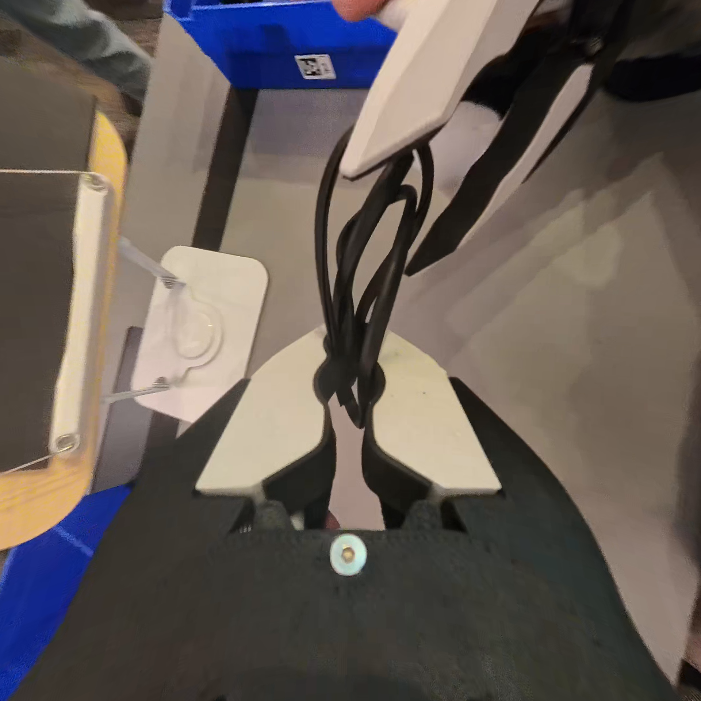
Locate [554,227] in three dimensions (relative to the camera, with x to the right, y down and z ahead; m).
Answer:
(0.213, -0.128, 0.307)

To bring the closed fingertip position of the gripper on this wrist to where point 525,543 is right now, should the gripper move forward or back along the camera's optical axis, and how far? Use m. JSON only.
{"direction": "back", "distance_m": 0.089}

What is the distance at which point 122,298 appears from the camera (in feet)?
1.41

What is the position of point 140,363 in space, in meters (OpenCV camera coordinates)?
(-0.294, 0.018, 0.411)

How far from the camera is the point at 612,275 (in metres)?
0.29

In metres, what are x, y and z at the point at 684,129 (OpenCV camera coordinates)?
(0.324, -0.214, 0.285)

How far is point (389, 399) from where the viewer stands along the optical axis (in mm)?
86

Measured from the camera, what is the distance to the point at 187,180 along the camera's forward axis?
1.359 feet

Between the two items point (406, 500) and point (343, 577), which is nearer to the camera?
point (343, 577)

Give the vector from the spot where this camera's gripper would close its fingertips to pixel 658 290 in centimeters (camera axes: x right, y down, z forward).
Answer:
(29.7, -4.7, 14.1)

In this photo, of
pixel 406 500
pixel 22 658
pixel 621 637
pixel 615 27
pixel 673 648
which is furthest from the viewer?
pixel 22 658

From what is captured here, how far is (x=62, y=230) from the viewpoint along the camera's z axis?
21.7 cm

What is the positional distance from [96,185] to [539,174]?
407 millimetres

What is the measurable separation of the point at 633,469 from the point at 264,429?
37.1cm

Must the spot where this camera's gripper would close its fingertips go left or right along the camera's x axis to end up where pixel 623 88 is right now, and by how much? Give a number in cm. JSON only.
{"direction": "right", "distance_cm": 27.2}

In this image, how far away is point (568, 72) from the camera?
0.11 meters

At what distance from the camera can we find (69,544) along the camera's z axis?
37.1cm

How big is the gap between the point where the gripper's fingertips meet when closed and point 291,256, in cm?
26.6

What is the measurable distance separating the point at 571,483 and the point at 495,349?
14.9 centimetres

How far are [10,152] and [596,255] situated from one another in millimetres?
496

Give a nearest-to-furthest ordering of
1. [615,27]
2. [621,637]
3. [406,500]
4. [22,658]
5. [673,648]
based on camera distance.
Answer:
1. [621,637]
2. [406,500]
3. [615,27]
4. [673,648]
5. [22,658]

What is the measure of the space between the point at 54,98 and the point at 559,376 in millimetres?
489

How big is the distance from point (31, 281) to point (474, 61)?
0.29m

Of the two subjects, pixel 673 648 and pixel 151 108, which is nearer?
pixel 673 648

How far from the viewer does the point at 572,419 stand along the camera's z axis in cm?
29.6

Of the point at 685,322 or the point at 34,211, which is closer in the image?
the point at 34,211

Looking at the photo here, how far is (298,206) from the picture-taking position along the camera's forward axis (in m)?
0.37
